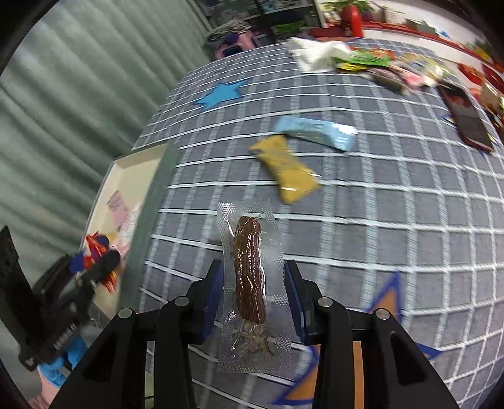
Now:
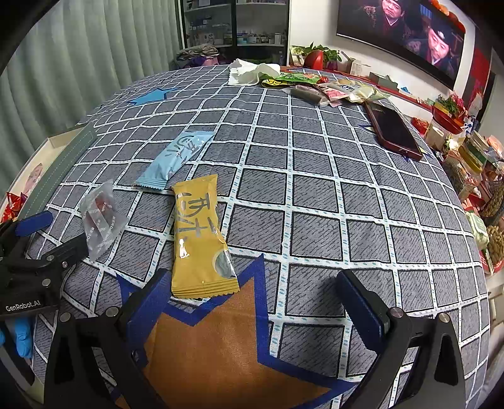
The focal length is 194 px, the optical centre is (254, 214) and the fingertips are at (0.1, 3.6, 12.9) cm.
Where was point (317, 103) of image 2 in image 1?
[399, 92]
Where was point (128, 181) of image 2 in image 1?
[262, 206]
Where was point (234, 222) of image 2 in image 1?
[380, 244]
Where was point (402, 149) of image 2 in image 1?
[479, 145]
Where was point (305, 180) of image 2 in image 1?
[420, 196]
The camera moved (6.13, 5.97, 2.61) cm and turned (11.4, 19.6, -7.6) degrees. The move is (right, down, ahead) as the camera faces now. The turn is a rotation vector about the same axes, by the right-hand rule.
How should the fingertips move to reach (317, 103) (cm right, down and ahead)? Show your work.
Same point in image 1: (399, 92)
Lens distortion: too large to triangulate
Depth ≈ 24.8 cm
Right of the camera ≈ 9.6 cm
Down from the camera ≈ -16.8 cm
From the fingertips = (right, down, depth) - fingertips = (9.6, -16.8, 24.8) - (0.1, 3.6, 12.9) = (9.5, -20.4, 11.9) cm
Between the fingers? no
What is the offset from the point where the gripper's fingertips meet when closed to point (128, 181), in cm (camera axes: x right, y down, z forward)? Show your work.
Same point in image 1: (262, 206)
Lens distortion: too large to triangulate
Depth ≈ 15.8 cm
Right of the camera ≈ -12.2 cm
Down from the camera ≈ -3.3 cm
From the fingertips = (right, down, depth) - fingertips = (-12.2, -3.3, 15.8) - (0.1, 3.6, 12.9) = (-12.3, -6.9, 2.9) cm
Between the fingers? no
